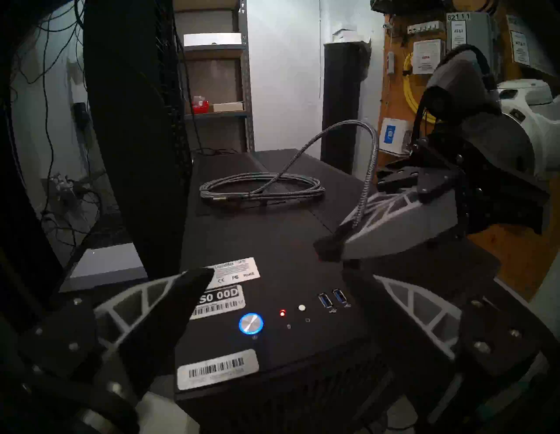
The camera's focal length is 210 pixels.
- what depth is the workstation at (272, 242) at
Answer in centimeters. Roughly is fine. Leave out the unit.
= 24
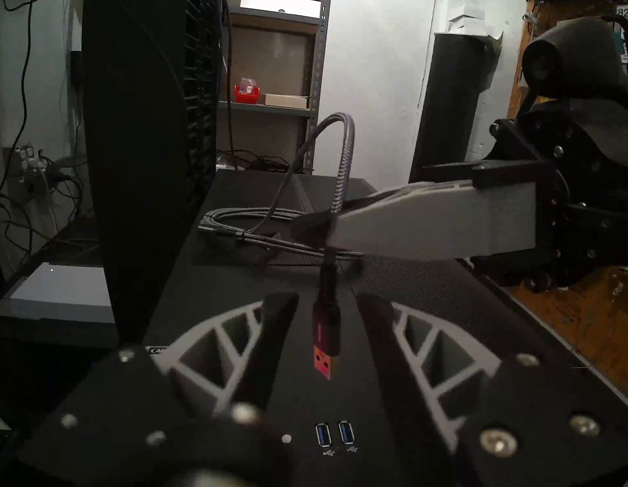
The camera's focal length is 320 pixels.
- what depth is the point at (398, 325) at
Answer in centimeters. Roughly is fine. Leave out the unit.
= 9
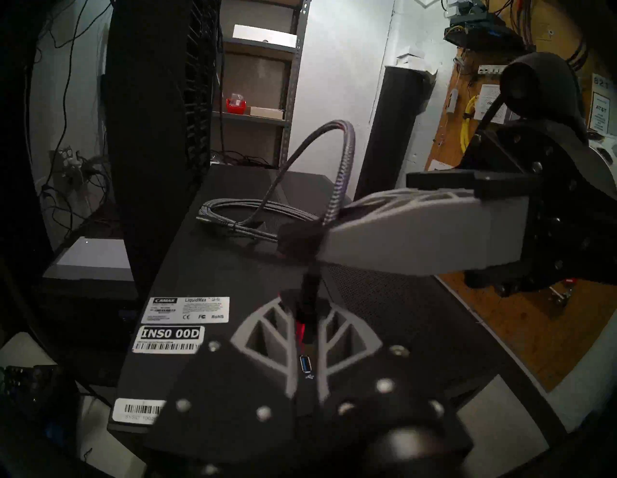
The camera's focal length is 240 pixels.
- what depth is the point at (149, 419) at
Answer in centimeters. Roughly is fine. Leave out the unit.
= 11
